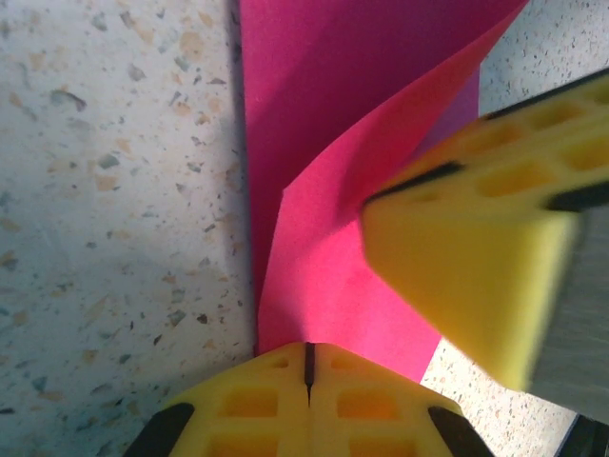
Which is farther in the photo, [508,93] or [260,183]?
[508,93]

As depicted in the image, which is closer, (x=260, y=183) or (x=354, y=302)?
(x=260, y=183)

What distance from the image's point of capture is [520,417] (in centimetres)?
20.6

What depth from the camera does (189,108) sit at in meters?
0.068

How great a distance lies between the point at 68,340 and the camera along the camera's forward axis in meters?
0.062

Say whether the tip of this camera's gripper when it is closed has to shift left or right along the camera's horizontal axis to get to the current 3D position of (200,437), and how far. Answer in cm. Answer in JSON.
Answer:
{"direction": "left", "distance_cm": 1.7}

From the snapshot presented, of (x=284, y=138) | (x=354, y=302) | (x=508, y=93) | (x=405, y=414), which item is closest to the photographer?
(x=405, y=414)

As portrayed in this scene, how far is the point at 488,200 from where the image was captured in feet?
0.192

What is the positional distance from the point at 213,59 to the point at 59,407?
0.222 ft

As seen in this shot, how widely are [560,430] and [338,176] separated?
0.290 metres

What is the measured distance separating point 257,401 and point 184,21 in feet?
0.235

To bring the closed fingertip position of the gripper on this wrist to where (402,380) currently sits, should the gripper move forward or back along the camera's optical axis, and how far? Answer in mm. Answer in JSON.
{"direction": "back", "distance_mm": 22}

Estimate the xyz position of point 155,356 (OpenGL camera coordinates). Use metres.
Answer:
(-0.029, -0.025, -0.072)

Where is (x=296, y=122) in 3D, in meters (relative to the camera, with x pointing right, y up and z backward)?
(-0.002, 0.023, -0.082)

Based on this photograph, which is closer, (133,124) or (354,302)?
(133,124)

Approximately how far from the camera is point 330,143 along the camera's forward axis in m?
0.090

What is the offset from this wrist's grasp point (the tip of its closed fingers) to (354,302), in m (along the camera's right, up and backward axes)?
(0.012, 0.014, -0.008)

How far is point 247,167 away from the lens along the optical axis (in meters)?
0.077

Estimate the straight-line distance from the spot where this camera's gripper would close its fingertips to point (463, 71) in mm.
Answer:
90

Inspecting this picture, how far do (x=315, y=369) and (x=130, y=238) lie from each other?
0.044 m

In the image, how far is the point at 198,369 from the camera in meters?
0.078

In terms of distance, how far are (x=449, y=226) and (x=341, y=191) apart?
3.4 cm

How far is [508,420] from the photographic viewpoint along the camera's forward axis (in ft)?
0.637

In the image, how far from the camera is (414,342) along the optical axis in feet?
0.404

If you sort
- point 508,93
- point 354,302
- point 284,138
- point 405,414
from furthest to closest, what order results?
point 508,93, point 354,302, point 284,138, point 405,414

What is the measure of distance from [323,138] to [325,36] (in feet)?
0.074

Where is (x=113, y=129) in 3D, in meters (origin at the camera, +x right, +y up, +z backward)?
(-0.032, 0.016, -0.061)
